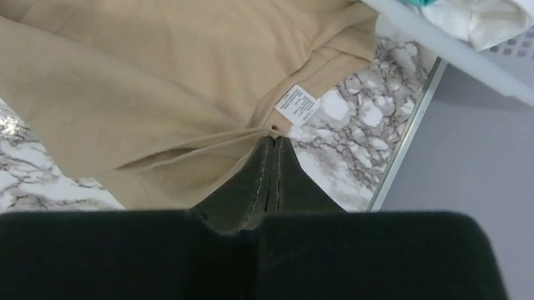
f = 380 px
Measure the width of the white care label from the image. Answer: The real width of the white care label is roughly 1.2 inches.
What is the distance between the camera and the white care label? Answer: Along the camera's viewing axis, the white care label is 13.6 inches out.
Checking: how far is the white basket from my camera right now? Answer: The range from the camera to the white basket is 13.9 inches.
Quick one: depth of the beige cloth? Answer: The distance between the lens and the beige cloth is 11.7 inches.
